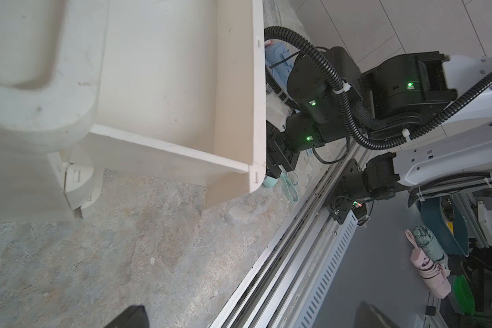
Q: How far to the side of the end effector does the metal rail seen at <275, 287> lie, in millimeters? A rough figure will do.
A: right by 43
Q: how far forward must the claw go to be level with the metal rail seen at <275, 287>
Use millimeters. A rough figure will do.
A: 240
